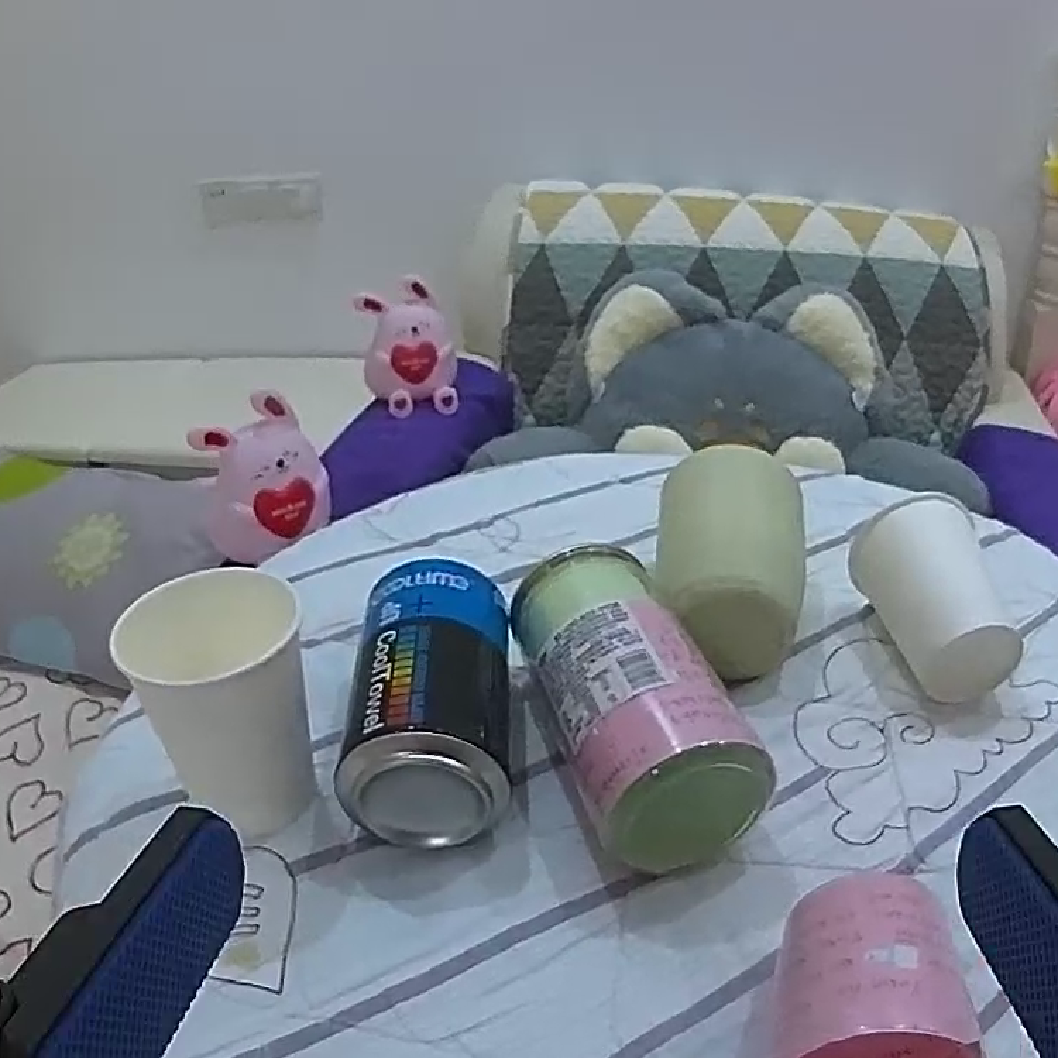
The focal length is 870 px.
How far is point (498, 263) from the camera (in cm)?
116.5
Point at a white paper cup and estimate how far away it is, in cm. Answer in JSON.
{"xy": [209, 645], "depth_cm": 31.7}
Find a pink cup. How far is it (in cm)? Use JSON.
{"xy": [876, 1020], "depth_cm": 19.7}
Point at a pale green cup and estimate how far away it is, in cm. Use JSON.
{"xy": [727, 569], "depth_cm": 38.7}
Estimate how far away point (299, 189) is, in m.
1.322
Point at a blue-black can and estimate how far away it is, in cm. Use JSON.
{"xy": [421, 772], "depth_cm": 29.3}
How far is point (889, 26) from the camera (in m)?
1.030
